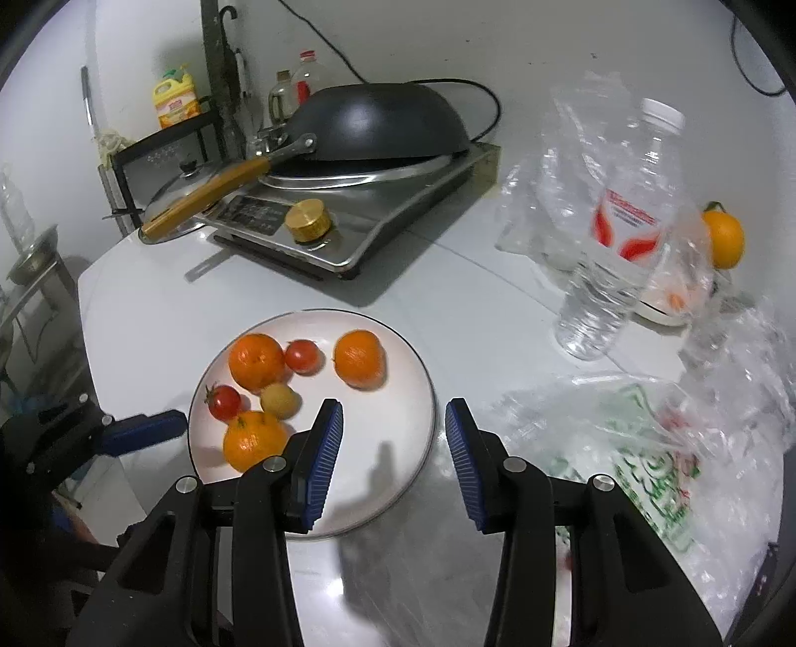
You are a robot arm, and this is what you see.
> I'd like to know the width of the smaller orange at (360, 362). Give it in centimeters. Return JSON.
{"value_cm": 3.6}
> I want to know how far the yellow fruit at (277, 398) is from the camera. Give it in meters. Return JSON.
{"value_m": 0.198}
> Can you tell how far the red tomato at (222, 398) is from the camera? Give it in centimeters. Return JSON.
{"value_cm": 19.3}
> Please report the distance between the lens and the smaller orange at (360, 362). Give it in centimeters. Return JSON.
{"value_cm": 20.7}
